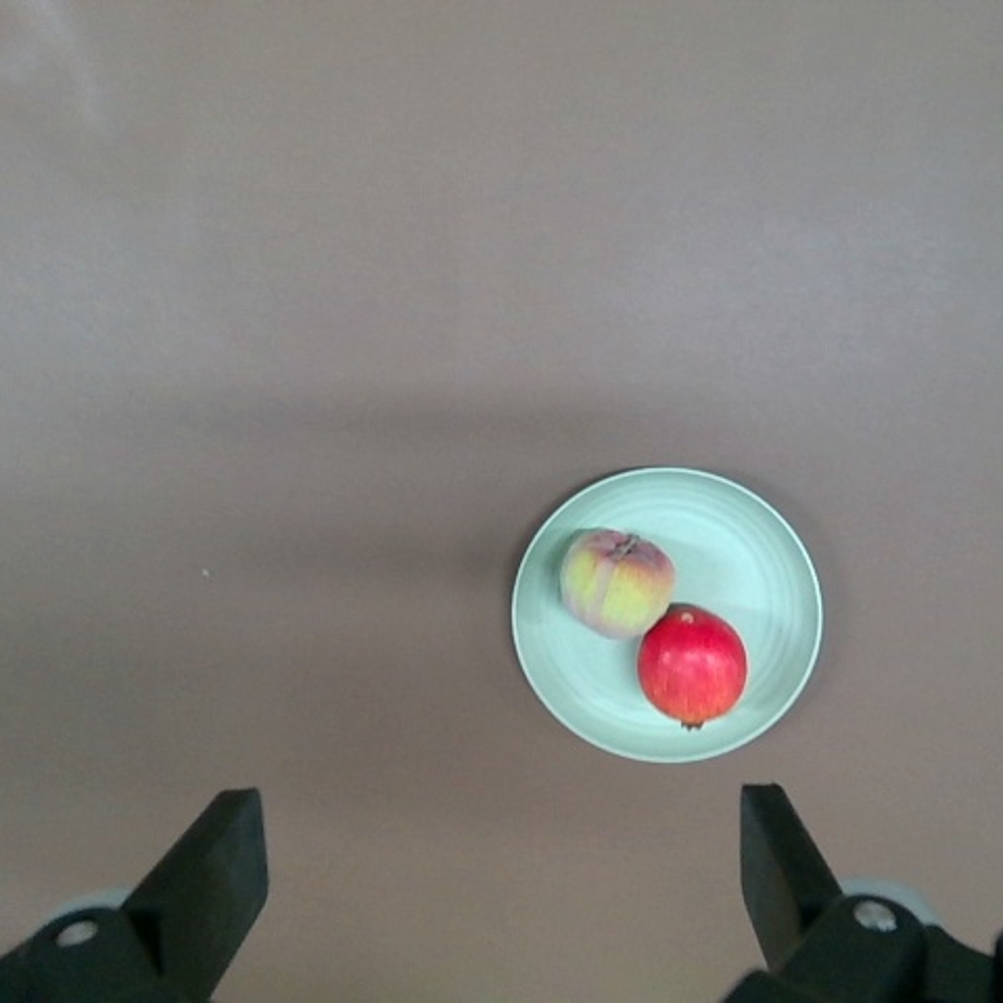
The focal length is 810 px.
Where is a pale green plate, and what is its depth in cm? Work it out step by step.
Pixel: (744, 565)
Edge pixels: (512, 615), (822, 615)
Size in pixels = 822 − 512 = 310 px
Actual size ≈ 22.5 cm
Distance = focal length × actual size ÷ size in pixels = 810 × 22.5 ÷ 310 = 58.8 cm
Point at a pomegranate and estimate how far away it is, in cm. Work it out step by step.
Pixel: (692, 657)
Edge pixels: (659, 710), (726, 621)
Size in pixels = √((726 − 659)² + (710 − 621)²) = 111 px
Actual size ≈ 7.7 cm
Distance = focal length × actual size ÷ size in pixels = 810 × 7.7 ÷ 111 = 56.2 cm
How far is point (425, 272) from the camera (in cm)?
58.7
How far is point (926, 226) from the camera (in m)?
0.54
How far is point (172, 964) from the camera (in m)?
0.11
